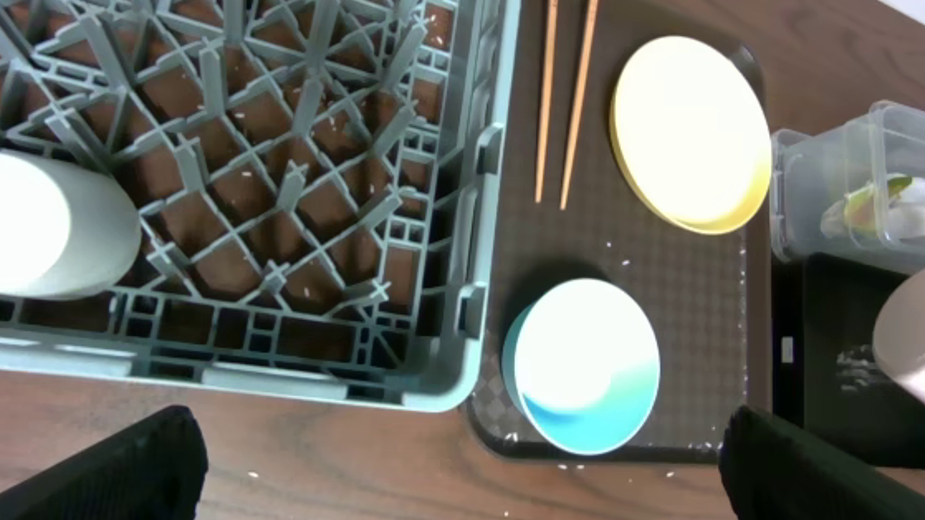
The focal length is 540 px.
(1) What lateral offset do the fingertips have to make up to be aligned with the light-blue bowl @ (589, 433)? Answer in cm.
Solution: Right: 10 cm.
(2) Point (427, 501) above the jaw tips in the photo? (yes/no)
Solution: No.
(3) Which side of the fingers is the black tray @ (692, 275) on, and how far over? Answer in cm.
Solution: Right: 21 cm.
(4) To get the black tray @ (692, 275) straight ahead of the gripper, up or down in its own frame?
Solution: Down.
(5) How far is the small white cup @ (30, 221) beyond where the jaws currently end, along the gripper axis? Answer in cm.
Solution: 13 cm.
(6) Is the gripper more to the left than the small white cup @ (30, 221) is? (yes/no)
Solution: No.
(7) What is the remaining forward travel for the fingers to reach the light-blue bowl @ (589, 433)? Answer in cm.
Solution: 22 cm.
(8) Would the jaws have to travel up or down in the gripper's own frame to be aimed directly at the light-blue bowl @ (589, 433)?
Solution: Down.
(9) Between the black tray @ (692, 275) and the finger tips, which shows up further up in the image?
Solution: The black tray @ (692, 275).
